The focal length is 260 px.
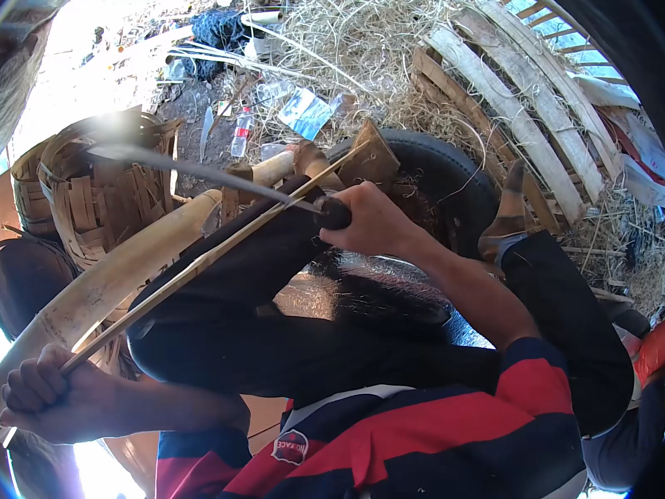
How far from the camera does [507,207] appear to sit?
0.427 metres

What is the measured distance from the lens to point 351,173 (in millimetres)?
530

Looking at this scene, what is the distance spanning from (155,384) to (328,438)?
198 millimetres

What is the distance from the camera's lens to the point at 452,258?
0.278 metres

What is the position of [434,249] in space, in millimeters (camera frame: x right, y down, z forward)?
(119, 1, 283)

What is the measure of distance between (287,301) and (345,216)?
0.343m

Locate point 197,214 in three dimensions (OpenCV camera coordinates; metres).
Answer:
(-0.270, -0.069, 0.458)

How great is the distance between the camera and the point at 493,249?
1.527 ft

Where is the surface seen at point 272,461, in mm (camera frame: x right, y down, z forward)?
(-54, 202, 175)

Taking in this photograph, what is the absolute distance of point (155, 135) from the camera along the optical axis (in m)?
0.527

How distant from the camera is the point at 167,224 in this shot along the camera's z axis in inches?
15.99

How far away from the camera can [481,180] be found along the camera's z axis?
495mm

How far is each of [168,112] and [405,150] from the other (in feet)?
4.311

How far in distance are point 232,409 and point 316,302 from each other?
0.305 m

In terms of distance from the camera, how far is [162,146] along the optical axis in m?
0.444

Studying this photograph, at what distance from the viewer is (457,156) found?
49.5cm
